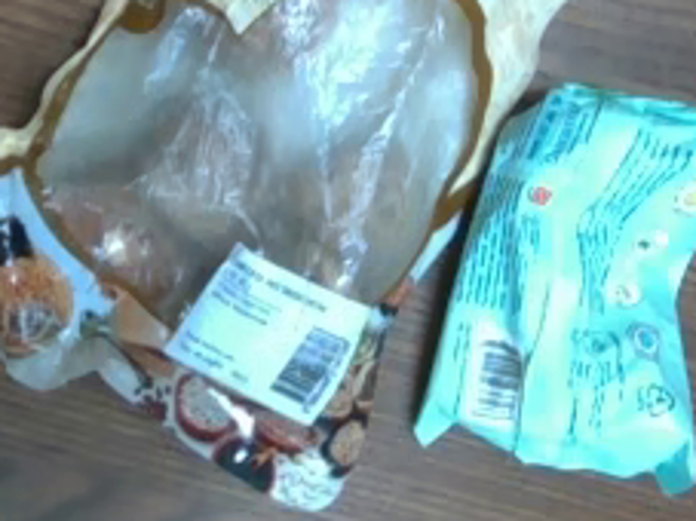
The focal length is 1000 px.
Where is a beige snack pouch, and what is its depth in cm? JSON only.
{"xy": [200, 228], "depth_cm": 27.4}
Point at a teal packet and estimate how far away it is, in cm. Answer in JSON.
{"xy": [623, 173], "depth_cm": 28.5}
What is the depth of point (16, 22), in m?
0.305
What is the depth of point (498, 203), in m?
0.290
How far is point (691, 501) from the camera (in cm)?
32.1
